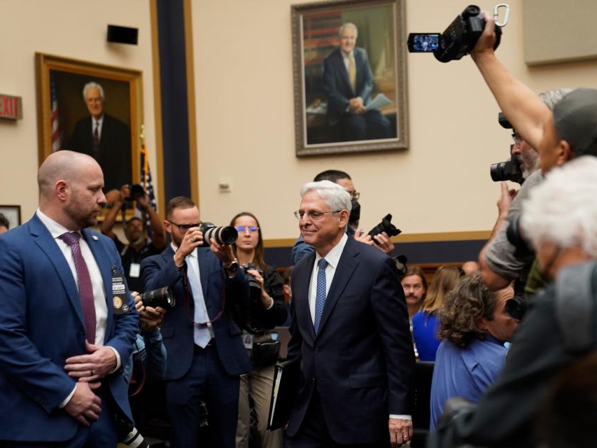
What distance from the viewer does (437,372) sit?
3.10 meters

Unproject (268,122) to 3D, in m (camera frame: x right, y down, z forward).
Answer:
(-0.32, -1.07, 8.47)

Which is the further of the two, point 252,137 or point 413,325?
point 252,137

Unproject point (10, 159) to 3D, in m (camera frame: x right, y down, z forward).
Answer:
(-2.56, -0.57, 7.15)

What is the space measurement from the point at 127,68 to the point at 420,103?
2996 millimetres

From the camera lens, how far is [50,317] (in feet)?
9.76

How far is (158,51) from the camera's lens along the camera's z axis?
859 cm

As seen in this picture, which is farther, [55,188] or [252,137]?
[252,137]

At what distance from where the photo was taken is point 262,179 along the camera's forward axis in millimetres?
8507

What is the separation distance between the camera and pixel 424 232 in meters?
7.95

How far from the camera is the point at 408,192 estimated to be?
801 cm

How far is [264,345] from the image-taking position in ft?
16.2

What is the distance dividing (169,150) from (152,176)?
36 cm

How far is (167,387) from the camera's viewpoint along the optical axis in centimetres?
430

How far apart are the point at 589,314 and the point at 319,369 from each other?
2296 mm

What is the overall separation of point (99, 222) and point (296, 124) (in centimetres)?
223

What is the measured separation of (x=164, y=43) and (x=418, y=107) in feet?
9.39

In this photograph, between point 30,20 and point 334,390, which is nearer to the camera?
point 334,390

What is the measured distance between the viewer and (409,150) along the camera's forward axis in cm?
799

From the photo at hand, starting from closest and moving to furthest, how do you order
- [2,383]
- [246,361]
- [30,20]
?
[2,383]
[246,361]
[30,20]

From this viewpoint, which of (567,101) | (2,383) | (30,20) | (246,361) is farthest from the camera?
(30,20)

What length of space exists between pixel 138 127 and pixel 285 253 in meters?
2.01

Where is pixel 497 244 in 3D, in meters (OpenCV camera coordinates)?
(0.52, 0.05, 2.07)
